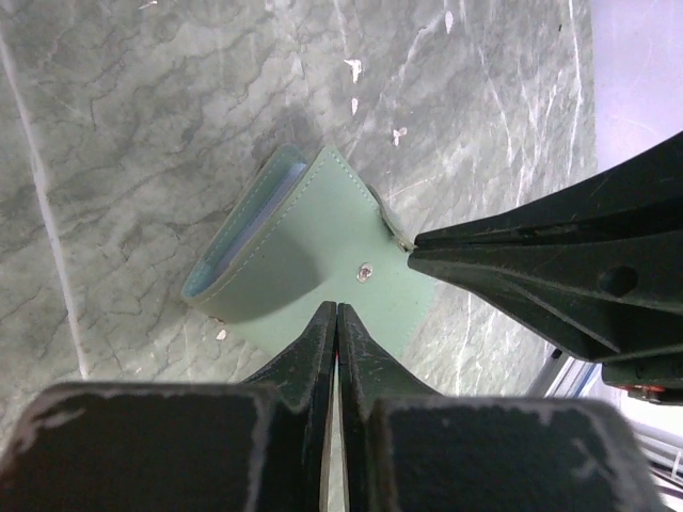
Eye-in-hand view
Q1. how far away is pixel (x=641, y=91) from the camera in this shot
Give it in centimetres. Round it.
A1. The z-distance from the camera to pixel (x=641, y=91) is 37 centimetres.

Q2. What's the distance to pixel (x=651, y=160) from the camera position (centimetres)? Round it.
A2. In this image, the depth of pixel (x=651, y=160) is roughly 11 centimetres.

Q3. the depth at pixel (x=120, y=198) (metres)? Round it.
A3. Pixel (x=120, y=198) appears at a camera distance of 0.14 metres.

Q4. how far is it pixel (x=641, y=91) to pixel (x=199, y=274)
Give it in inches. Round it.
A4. The actual distance between pixel (x=641, y=91) and pixel (x=199, y=274) is close to 17 inches.

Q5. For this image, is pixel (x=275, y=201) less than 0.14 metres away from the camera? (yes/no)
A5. No.

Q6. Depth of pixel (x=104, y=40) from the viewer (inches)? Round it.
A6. The depth of pixel (x=104, y=40) is 5 inches.

